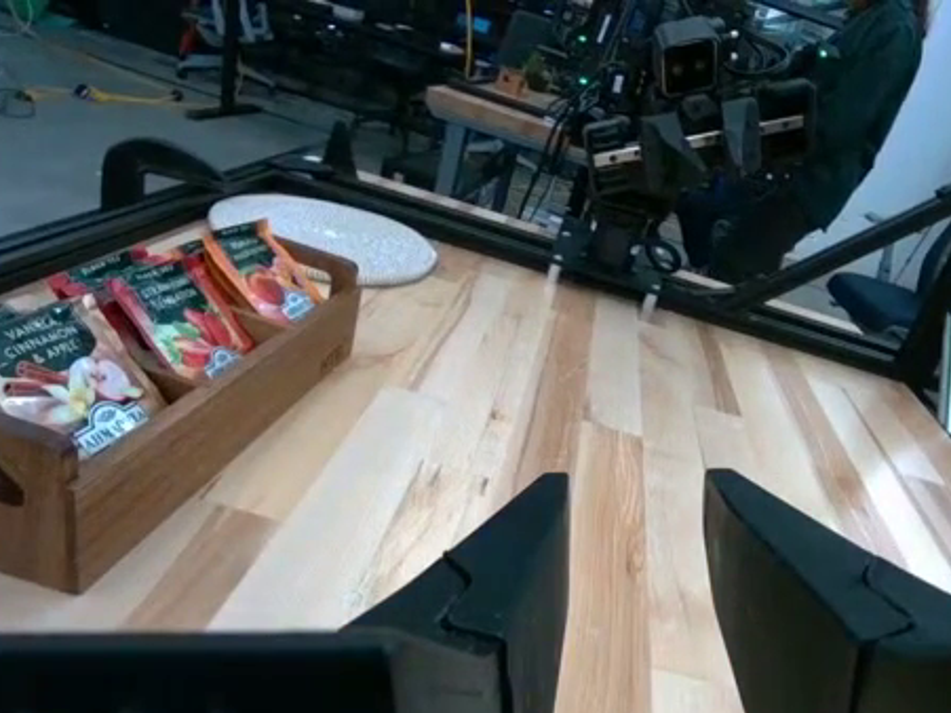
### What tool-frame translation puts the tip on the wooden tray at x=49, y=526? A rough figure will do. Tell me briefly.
It's 20 cm left, 7 cm down and 11 cm forward.

